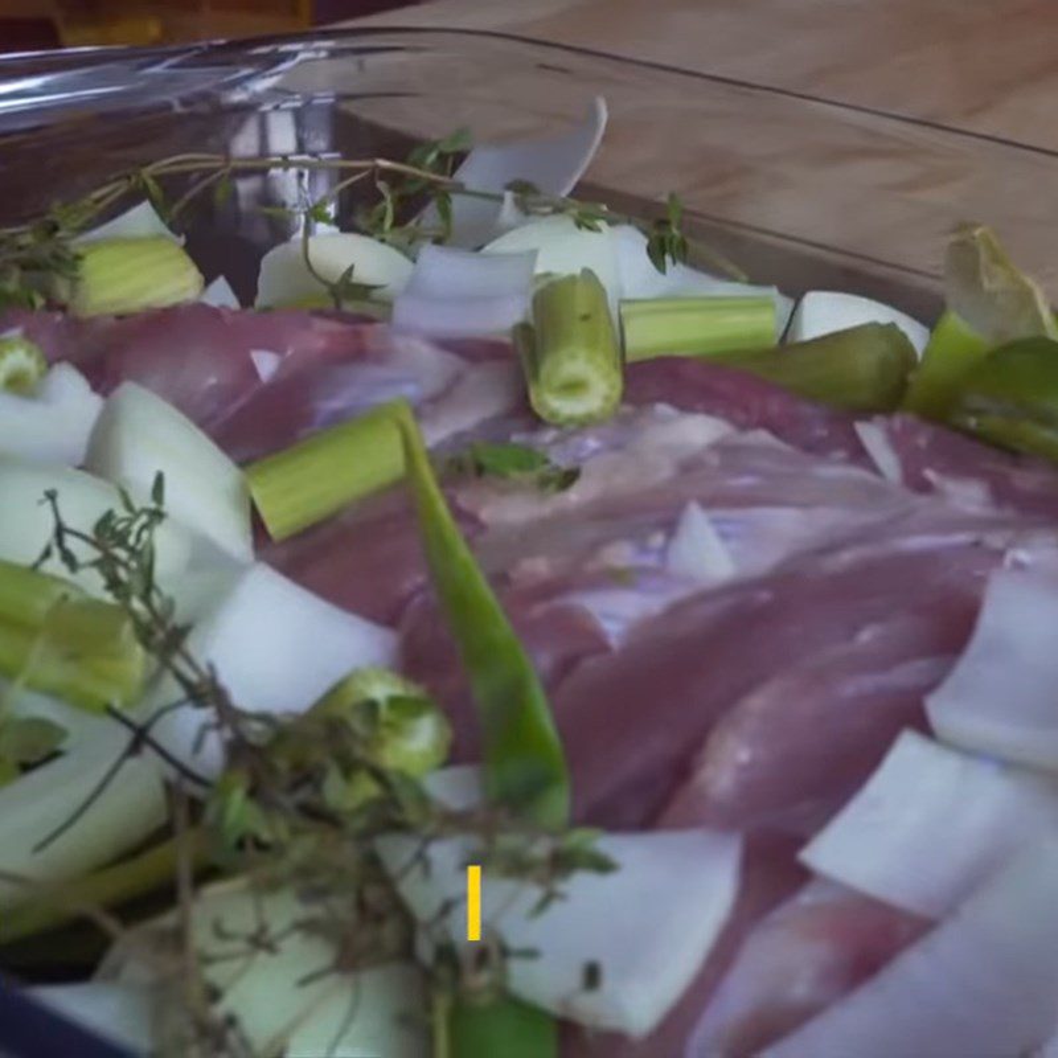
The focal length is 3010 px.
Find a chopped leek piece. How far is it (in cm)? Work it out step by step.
Location: (489, 656)
Edges: (398, 406), (549, 823)
Span in pixels = √((549 - 398)² + (823 - 406)²) = 443 px
Actual span ≈ 7.9 cm
Distance from the camera = focal length · actual span / span in pixels = 3010 · 7.9 / 443 = 53.7 cm
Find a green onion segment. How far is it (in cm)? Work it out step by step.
Location: (696, 325)
Edges: (622, 329), (774, 322)
Span in pixels = √((774 - 622)² + (329 - 322)²) = 152 px
Actual span ≈ 3.6 cm
Distance from the camera = focal length · actual span / span in pixels = 3010 · 3.6 / 152 = 71.3 cm
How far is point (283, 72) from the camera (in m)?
0.91
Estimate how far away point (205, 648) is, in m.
0.57
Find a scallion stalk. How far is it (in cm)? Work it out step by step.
Location: (839, 368)
Edges: (709, 357), (913, 368)
Span in pixels = √((913 - 709)² + (368 - 357)²) = 204 px
Actual span ≈ 4.7 cm
Distance from the camera = focal length · actual span / span in pixels = 3010 · 4.7 / 204 = 69.3 cm
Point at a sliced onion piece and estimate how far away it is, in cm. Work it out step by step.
Location: (589, 919)
Edges: (404, 898), (718, 930)
Span in pixels = √((718 - 404)² + (930 - 898)²) = 316 px
Actual span ≈ 5.3 cm
Distance from the camera = focal length · actual span / span in pixels = 3010 · 5.3 / 316 = 50.5 cm
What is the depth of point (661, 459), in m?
0.63
